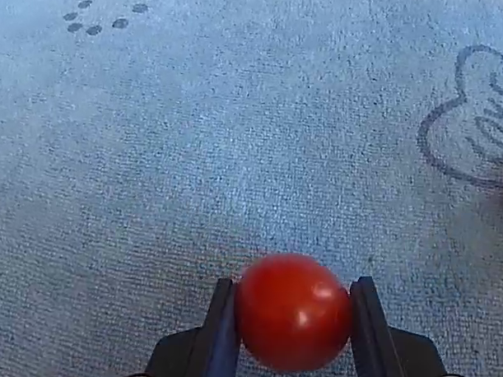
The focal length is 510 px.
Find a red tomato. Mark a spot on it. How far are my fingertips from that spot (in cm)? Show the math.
Where the fingertips would meet: pixel (293, 295), depth ≈ 13.1 cm
Red tomato: pixel (293, 312), depth ≈ 10.4 cm
Ahead = object depth − fingertip depth = 10.4 − 13.1 = -2.7 cm
Right of the fingertips ≈ 0.0 cm
Down from the fingertips ≈ -0.3 cm
Total distance = √(ahead² + right² + down²) = √((-2.7)² + 0.0² + (-0.3)²) = 2.7 cm
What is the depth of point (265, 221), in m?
0.16
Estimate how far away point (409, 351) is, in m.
0.09
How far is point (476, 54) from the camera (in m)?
0.22
